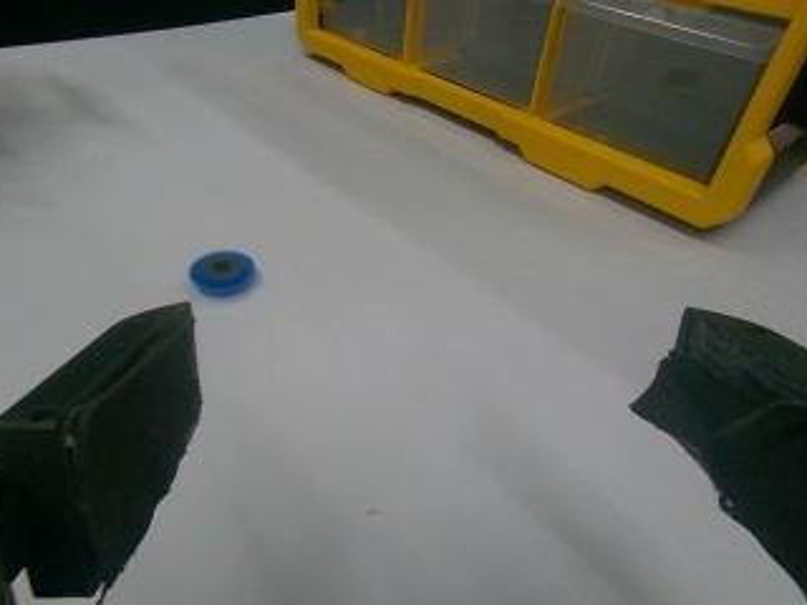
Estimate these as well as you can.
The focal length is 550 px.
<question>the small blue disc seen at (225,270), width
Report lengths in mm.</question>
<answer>Width-wise, the small blue disc seen at (225,270) comes in at 29 mm.</answer>
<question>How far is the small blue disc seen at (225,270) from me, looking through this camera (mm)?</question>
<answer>The picture puts the small blue disc seen at (225,270) at a depth of 246 mm.</answer>
